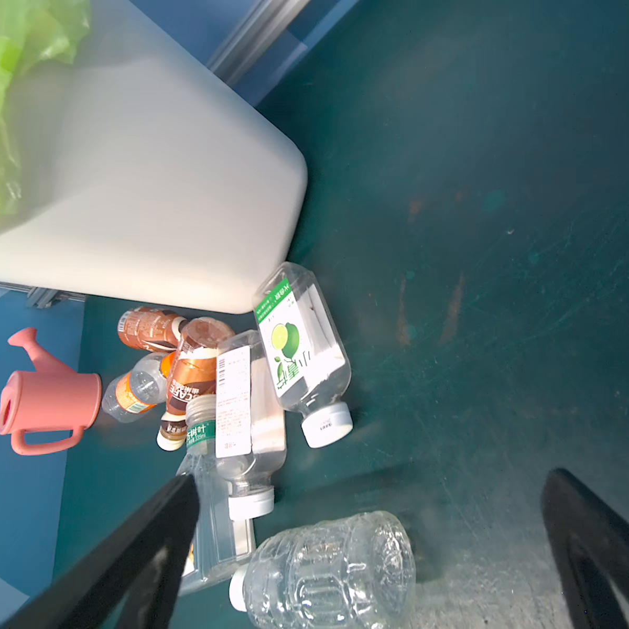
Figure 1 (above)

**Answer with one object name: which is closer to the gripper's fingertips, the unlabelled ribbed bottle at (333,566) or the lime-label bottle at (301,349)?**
unlabelled ribbed bottle

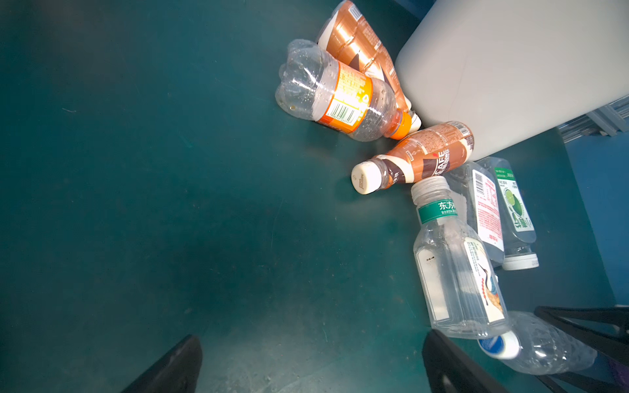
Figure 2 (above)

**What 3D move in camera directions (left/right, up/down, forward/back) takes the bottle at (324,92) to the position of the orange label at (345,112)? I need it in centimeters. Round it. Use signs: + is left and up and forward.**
(-2, -1, 2)

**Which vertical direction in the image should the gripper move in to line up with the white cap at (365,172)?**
up

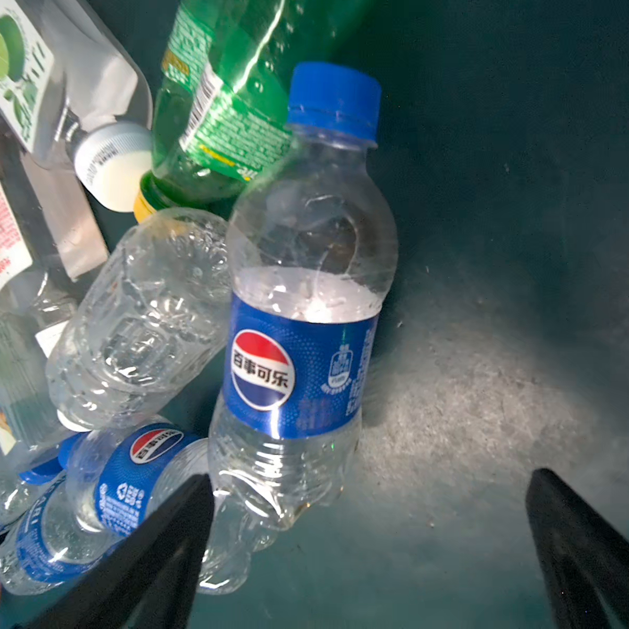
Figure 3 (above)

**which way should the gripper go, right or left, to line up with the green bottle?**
left

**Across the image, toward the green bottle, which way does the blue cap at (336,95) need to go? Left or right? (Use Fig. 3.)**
left

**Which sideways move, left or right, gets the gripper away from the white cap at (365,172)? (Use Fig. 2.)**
left

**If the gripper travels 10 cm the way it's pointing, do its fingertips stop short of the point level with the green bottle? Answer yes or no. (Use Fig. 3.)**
No.

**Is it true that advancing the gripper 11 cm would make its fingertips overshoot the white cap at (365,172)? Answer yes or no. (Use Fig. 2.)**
No.

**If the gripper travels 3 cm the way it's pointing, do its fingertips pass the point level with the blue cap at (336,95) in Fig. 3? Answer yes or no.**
No.

